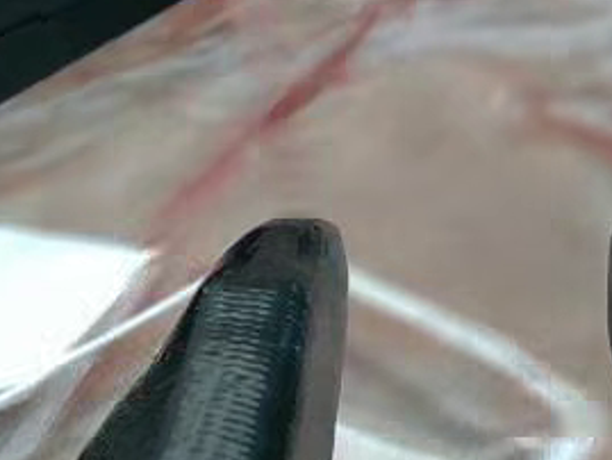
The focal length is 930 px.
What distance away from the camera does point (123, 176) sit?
1.226 ft

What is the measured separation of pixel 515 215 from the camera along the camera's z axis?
0.977ft

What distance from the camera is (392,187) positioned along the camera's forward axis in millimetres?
327

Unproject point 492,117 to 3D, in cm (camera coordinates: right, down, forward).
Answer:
(7.6, -4.6, 36.3)

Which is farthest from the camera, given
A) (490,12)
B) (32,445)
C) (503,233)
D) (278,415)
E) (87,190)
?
(490,12)

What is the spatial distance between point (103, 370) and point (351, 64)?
0.225 metres

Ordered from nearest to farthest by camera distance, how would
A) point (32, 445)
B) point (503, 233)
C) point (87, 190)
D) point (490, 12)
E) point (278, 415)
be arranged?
1. point (278, 415)
2. point (32, 445)
3. point (503, 233)
4. point (87, 190)
5. point (490, 12)

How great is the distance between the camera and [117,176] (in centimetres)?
37.5

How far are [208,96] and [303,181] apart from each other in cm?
10.8

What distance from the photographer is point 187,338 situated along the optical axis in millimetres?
73

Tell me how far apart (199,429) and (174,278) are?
0.233 metres

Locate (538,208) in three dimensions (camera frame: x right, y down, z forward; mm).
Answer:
(78, -7, 300)

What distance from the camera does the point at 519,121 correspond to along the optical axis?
357 millimetres

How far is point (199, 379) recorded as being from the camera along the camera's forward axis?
6.8 centimetres

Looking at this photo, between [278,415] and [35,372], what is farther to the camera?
[35,372]

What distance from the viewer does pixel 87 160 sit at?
39.3 centimetres

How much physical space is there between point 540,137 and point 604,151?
27 millimetres

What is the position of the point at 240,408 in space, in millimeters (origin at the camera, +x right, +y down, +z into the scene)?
(-4, 12, 65)

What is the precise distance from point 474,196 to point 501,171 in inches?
0.79

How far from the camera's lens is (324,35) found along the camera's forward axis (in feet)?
1.577

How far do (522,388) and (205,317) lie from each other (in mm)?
166

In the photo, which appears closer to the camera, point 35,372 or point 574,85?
point 35,372

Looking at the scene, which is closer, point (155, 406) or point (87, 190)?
point (155, 406)
